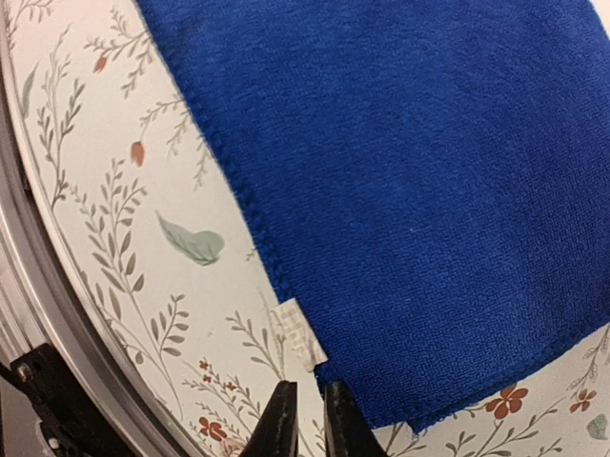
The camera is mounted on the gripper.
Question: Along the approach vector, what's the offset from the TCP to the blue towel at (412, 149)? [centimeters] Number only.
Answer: 2.5

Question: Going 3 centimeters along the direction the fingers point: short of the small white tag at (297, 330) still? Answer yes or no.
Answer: no

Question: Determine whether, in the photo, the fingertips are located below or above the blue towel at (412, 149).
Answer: below

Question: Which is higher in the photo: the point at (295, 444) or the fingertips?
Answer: the fingertips

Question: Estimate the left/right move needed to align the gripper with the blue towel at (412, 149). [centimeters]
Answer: 2.8 to the right

